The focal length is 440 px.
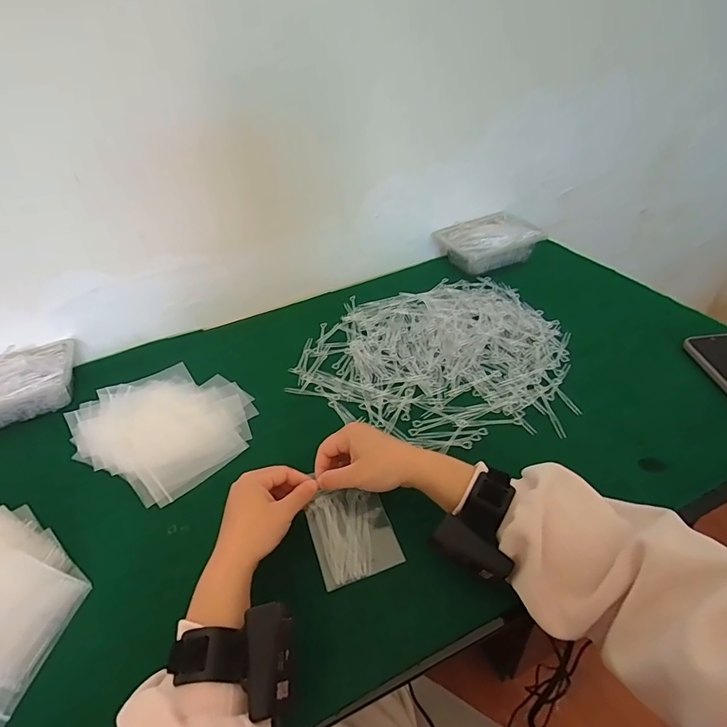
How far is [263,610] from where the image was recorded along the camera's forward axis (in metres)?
0.330

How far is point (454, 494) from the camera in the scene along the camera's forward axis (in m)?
0.411

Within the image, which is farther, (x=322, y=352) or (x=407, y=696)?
(x=322, y=352)

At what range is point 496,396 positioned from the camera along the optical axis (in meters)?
0.582

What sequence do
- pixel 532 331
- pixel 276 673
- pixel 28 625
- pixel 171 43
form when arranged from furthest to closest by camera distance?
pixel 171 43
pixel 532 331
pixel 28 625
pixel 276 673

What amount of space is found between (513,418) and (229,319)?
507mm

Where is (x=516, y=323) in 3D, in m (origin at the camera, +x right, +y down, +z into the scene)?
(0.239, -0.062, 0.689)

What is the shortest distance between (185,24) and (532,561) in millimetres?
930

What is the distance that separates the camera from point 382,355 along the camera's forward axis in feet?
2.184

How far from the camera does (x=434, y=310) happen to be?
0.729m

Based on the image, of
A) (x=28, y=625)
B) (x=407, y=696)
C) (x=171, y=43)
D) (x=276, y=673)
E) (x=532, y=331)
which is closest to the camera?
(x=276, y=673)

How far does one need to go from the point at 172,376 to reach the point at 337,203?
0.416 meters

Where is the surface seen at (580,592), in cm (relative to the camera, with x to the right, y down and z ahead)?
(17.3, 18.3, 34.6)

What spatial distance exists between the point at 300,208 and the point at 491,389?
0.471 meters

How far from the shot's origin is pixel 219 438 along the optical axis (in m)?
0.566

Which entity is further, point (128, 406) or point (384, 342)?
point (384, 342)

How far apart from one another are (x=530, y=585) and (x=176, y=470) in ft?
1.323

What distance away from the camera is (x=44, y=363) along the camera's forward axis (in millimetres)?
646

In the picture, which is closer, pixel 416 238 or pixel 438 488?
pixel 438 488

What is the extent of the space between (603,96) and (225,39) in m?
0.717

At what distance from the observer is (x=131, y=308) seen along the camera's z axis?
74.3 centimetres

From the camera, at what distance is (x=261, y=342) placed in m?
0.717

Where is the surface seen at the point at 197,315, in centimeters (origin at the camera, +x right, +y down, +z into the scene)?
(-28.9, -8.2, 77.2)
